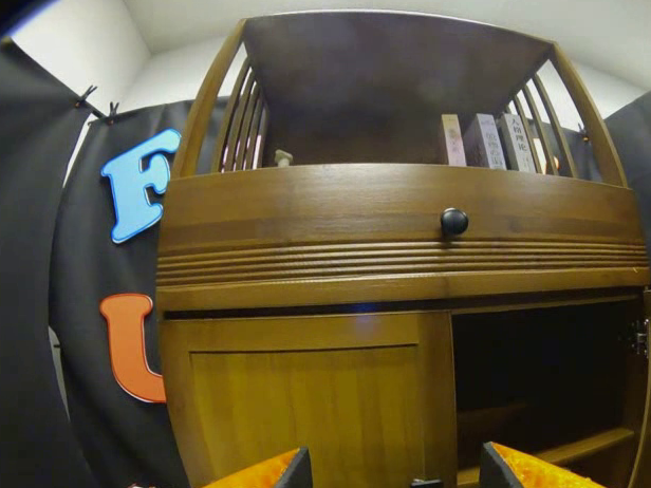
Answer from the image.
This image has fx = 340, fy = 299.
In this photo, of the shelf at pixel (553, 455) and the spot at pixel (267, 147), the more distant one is the spot at pixel (267, 147).
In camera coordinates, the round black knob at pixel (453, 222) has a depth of 0.287 m.
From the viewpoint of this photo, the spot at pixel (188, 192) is 0.323 m away.
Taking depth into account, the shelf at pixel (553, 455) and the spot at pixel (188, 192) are 0.525 m apart.
